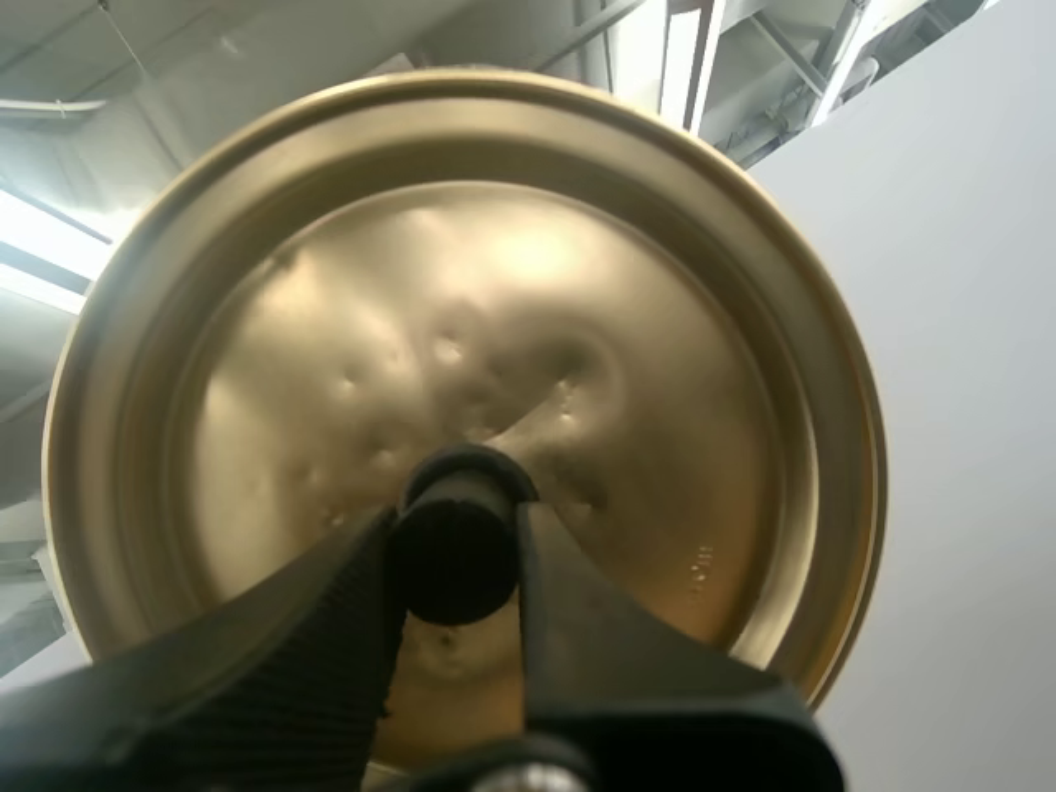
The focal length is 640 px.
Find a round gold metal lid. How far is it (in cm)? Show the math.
Position in the image: (423, 263)
Endpoints: (66, 350), (876, 400)
Size in the image = √((876 - 66)² + (400 - 350)²) = 812 px
True size ≈ 17.9 cm
Distance from the camera = focal length × true size / size in the image = 640 × 17.9 / 812 = 14.1 cm
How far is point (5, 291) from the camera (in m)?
1.739
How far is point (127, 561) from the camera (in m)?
0.146
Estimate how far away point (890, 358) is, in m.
0.401
